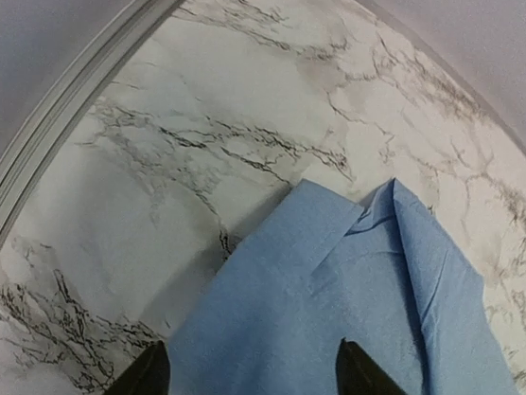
In this image, the blue fabric at (329,271) sits on the gripper's right.
